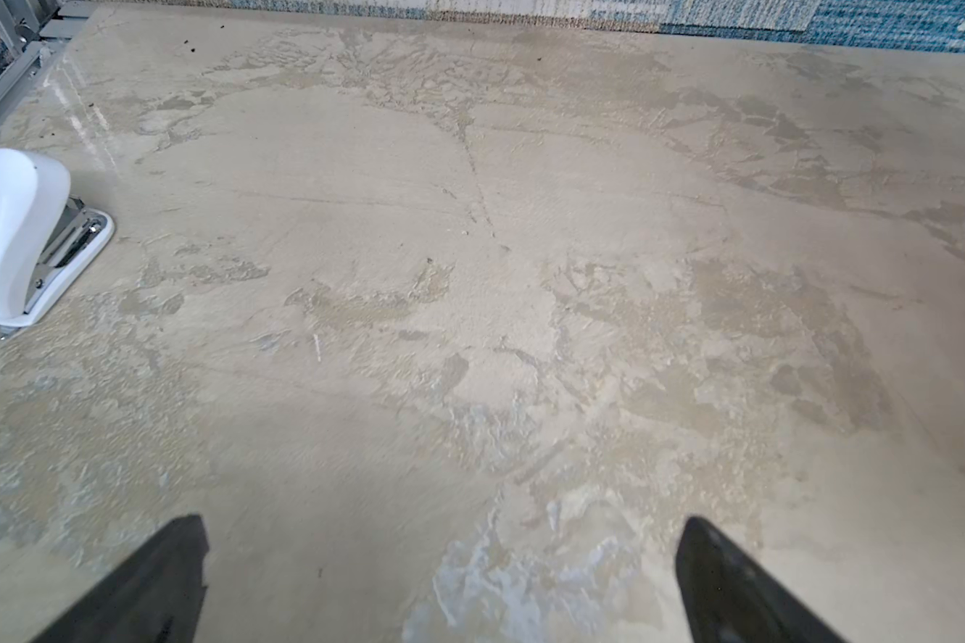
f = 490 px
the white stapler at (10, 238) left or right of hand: left
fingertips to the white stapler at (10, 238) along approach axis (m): 0.103
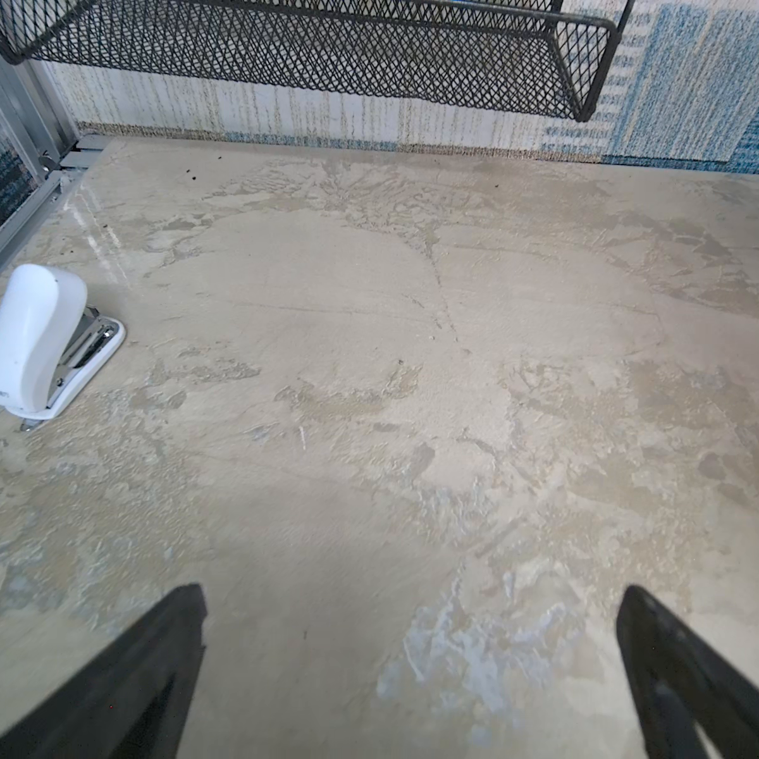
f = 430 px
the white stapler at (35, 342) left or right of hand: left
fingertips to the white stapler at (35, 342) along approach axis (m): 0.103
